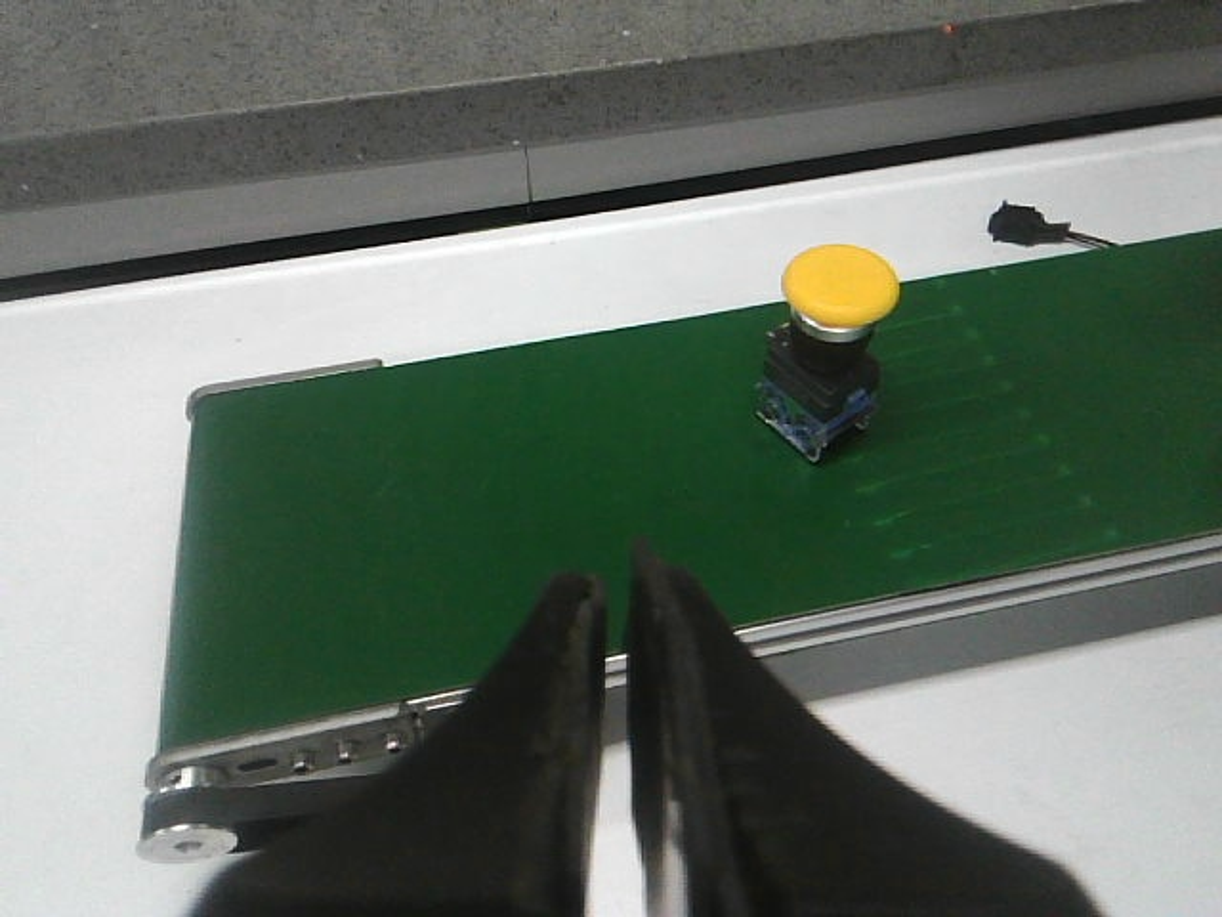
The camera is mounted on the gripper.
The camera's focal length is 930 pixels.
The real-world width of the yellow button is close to 0.035 m.
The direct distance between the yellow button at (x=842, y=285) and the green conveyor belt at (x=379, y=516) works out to 0.184 m.
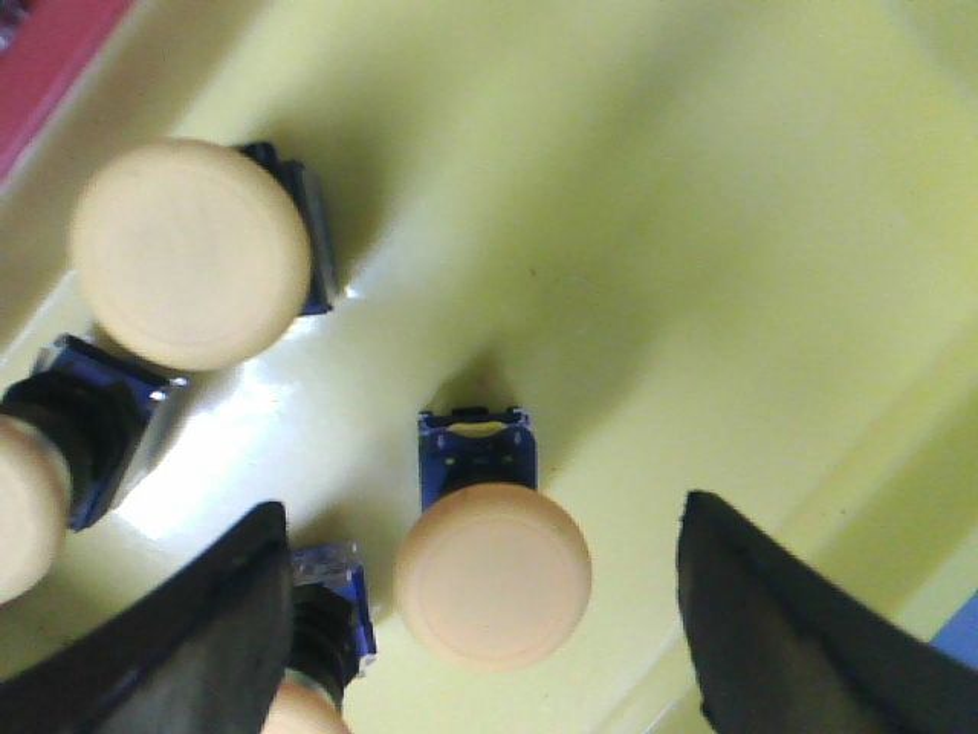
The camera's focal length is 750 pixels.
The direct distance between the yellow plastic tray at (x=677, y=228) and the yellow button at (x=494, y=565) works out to 0.110 m.
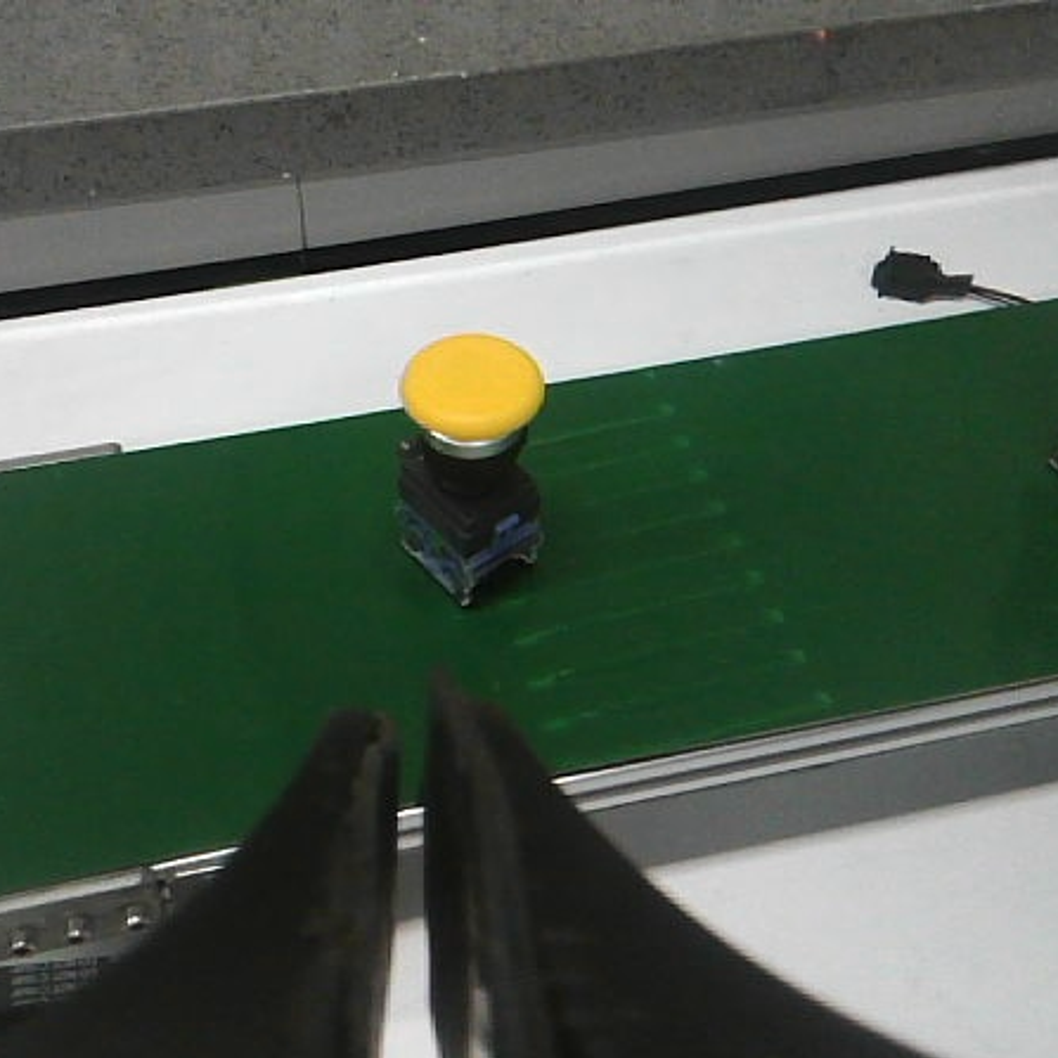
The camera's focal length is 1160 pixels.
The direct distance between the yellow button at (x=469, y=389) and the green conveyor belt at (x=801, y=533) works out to 0.132 m.
